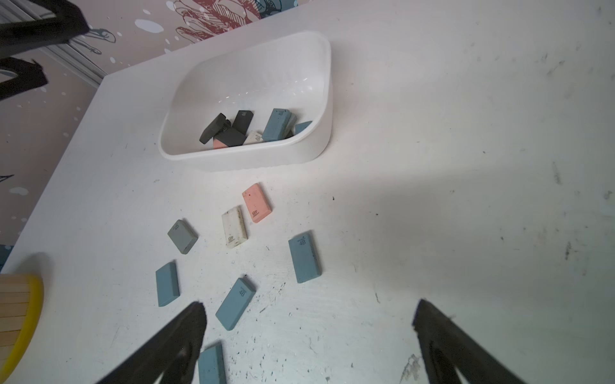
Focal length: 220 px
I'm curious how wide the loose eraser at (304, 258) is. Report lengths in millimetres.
The true width of the loose eraser at (304, 258) is 28 millimetres.

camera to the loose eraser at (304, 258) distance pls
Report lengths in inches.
The estimated depth of the loose eraser at (304, 258) from the camera is 9.1 inches.

